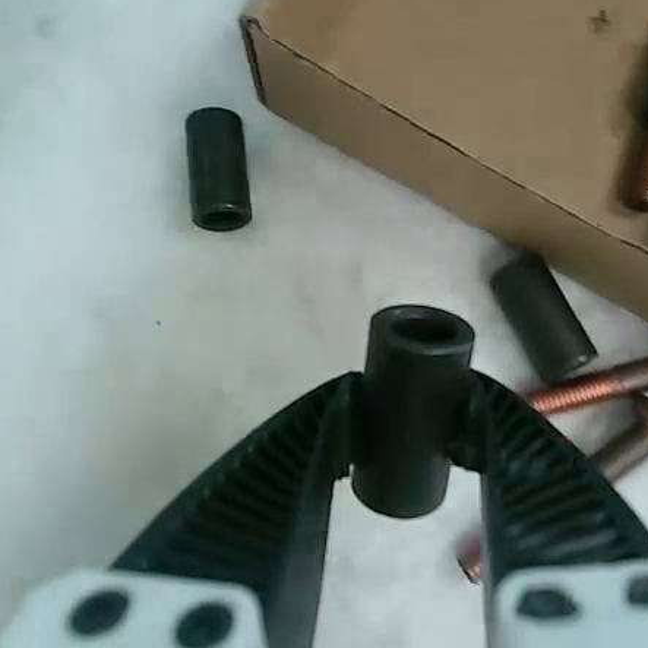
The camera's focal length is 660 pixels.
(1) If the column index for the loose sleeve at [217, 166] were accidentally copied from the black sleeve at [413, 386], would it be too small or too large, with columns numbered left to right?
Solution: too large
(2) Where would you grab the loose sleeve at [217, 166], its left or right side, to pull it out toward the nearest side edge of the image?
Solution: left
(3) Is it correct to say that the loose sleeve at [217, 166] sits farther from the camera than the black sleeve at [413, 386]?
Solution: yes
